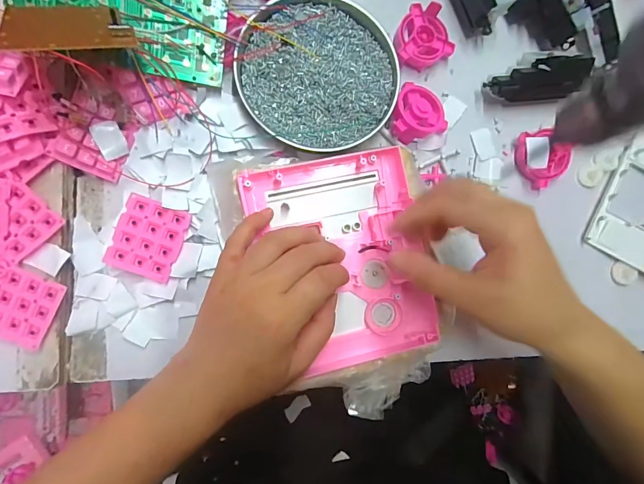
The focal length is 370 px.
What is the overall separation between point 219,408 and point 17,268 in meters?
0.189

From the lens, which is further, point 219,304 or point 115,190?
point 115,190

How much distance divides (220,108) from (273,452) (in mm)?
338

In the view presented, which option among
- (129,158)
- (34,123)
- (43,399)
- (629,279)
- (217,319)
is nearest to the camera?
(217,319)

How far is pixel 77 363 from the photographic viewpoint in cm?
30.4

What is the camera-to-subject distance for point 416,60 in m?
0.332

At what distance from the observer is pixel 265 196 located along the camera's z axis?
0.966ft

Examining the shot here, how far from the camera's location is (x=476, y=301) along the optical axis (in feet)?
0.707

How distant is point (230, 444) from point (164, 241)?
0.218 m

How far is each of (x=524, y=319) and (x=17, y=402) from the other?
2.851 ft

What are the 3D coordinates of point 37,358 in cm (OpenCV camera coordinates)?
(-21.4, 8.8, 28.8)

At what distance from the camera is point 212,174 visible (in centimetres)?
30.0

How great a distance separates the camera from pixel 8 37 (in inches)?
8.79

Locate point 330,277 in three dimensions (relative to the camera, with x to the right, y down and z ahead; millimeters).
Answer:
(6, 24, 251)

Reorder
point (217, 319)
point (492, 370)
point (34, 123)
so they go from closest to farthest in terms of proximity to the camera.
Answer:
point (217, 319) → point (34, 123) → point (492, 370)

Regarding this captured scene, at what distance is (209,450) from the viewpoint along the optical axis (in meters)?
0.374

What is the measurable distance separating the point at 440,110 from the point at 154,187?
0.260 m

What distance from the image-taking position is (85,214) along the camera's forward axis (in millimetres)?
308

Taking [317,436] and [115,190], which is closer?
[115,190]

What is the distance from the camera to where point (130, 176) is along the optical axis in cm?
31.2

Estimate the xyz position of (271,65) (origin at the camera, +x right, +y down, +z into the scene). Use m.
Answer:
(-0.043, -0.152, 0.315)

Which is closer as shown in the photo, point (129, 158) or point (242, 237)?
point (242, 237)

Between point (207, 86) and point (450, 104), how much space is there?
0.730 ft
